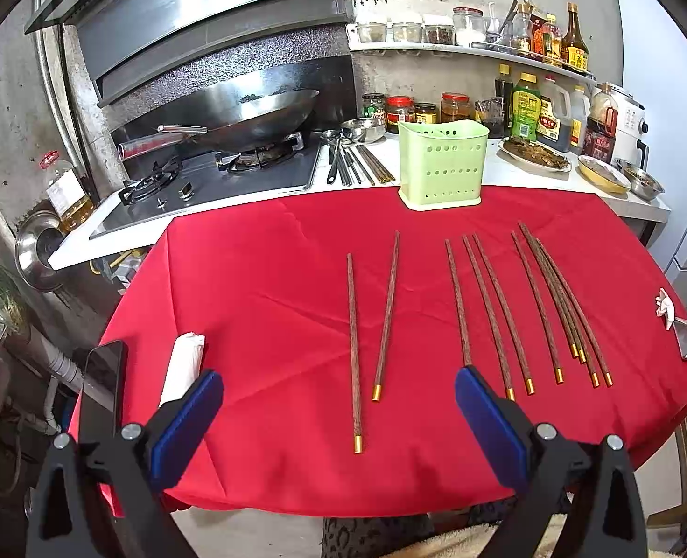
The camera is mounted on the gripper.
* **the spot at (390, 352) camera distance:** 286 millimeters
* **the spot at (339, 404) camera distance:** 252 millimeters
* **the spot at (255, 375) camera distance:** 281 millimeters
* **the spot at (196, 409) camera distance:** 84 millimeters
